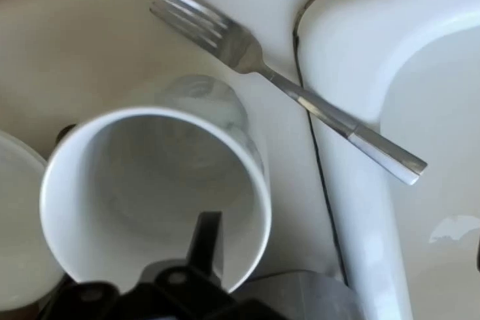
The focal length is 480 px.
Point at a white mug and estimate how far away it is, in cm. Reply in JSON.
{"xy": [161, 162], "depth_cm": 32.4}
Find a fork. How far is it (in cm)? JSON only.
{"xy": [193, 18], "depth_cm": 30.4}
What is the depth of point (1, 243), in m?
0.344
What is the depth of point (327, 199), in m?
0.355
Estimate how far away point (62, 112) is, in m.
0.332
